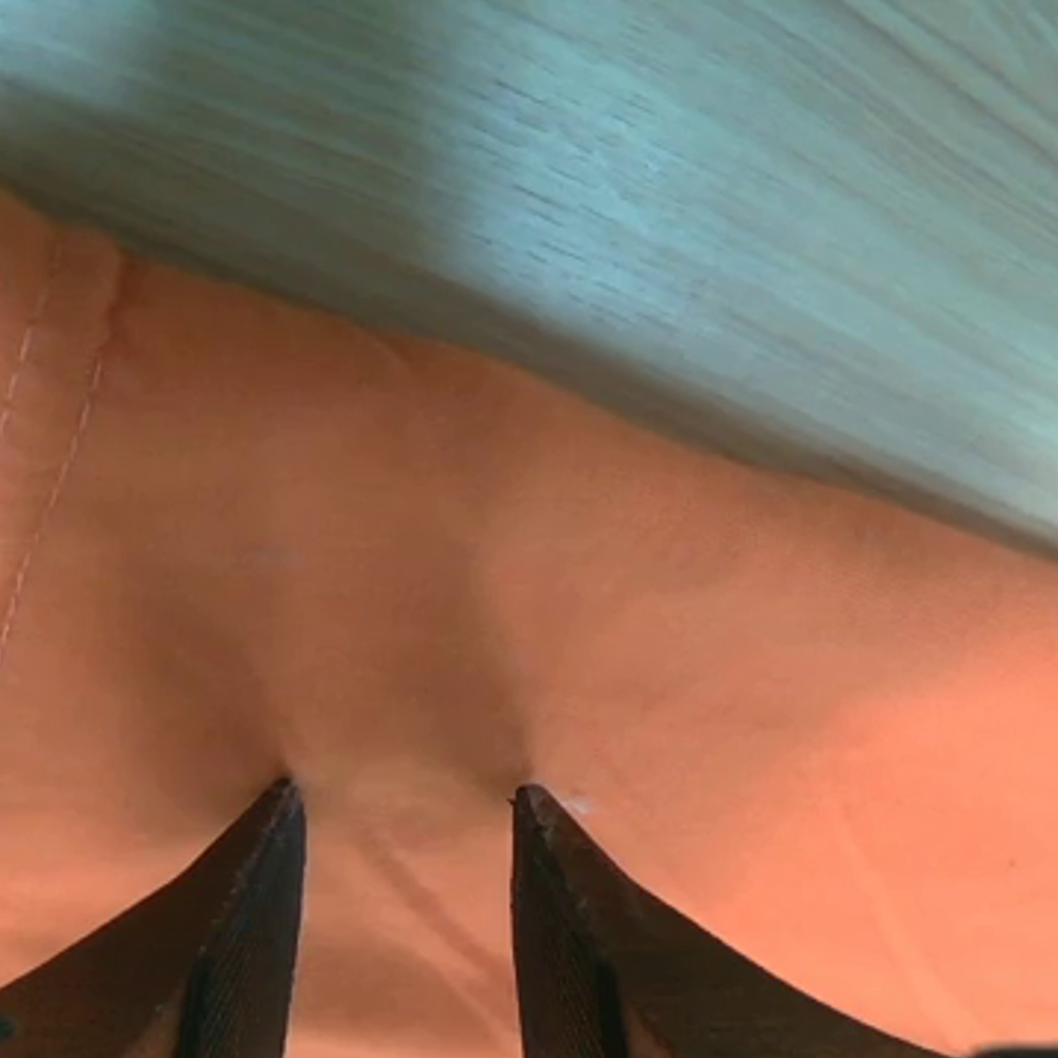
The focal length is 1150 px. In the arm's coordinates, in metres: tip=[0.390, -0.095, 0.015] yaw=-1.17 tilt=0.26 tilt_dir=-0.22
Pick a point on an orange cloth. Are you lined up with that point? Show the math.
Orange cloth: pixel (166, 537)
Where the gripper would land: (398, 788)
Error right in the image ≈ -0.026 m
Error up in the image ≈ 0.042 m
Image right, in the arm's axes = (cos(yaw), sin(yaw)) = (cos(-1.17), sin(-1.17)) = (0.390, -0.921)
Image up, in the arm's axes = (-sin(yaw), cos(yaw)) = (0.921, 0.390)
Move = error right × image right + error up × image up = -0.026 × (0.390, -0.921) + 0.042 × (0.921, 0.390) = (0.029, 0.040) m
New position = tip + move = (0.390, -0.095) + (0.029, 0.040) = (0.419, -0.055) m
Length of the move = √(0.029² + 0.040²) = 0.049 m
Lined up (within 0.02 m)? 0.049 ≥ 0.02, so no
